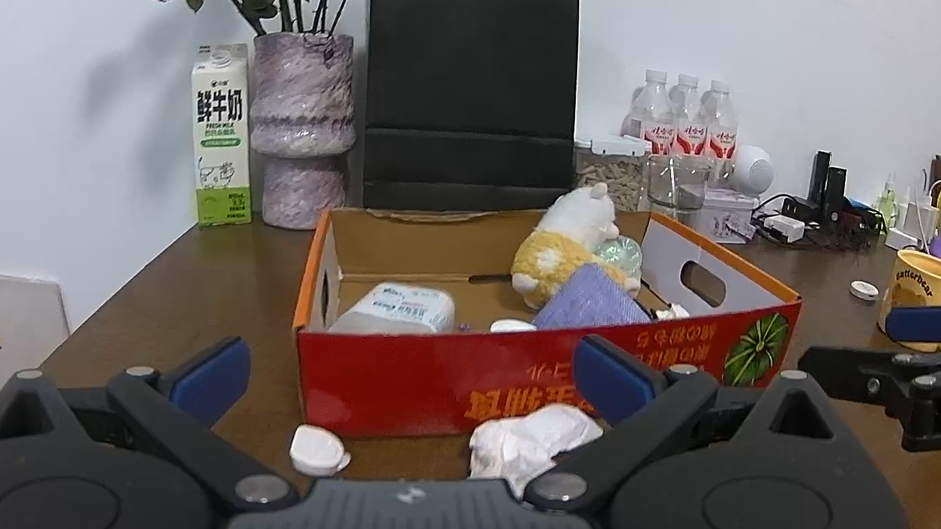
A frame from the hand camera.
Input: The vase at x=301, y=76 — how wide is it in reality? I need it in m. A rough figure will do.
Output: about 0.13 meters
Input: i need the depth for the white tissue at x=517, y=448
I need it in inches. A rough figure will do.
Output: about 9 inches
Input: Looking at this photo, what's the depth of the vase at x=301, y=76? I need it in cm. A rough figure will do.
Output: about 56 centimeters
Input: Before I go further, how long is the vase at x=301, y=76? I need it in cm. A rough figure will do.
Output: about 24 centimeters
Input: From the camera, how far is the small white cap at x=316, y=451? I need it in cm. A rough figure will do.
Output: about 23 centimeters
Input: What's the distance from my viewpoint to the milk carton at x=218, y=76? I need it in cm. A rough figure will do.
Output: about 59 centimeters
